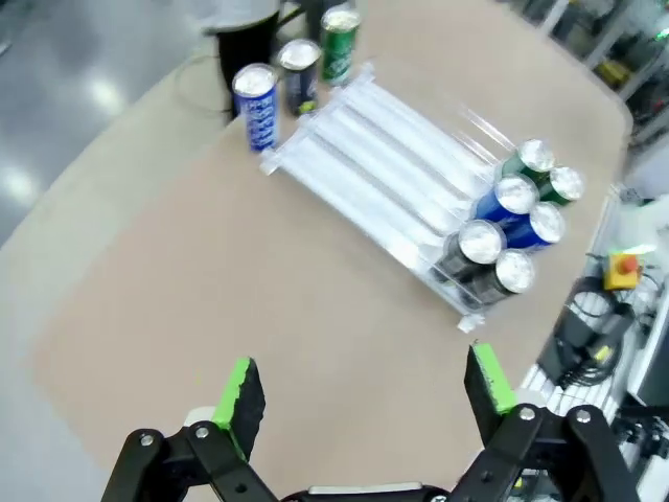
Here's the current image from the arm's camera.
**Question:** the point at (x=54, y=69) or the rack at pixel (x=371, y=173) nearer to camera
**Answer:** the rack at pixel (x=371, y=173)

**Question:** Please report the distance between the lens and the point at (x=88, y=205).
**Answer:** 4.6ft

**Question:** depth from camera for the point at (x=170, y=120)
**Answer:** 5.2ft

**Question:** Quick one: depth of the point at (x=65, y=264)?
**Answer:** 4.4ft

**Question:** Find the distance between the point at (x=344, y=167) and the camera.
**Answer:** 1.8ft

